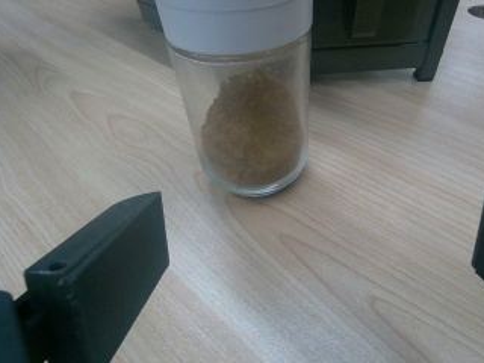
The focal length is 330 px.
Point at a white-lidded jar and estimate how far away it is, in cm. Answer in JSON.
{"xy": [238, 40], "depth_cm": 10.6}
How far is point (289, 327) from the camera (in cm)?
12.3
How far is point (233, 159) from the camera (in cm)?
14.6
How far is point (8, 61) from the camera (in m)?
0.288
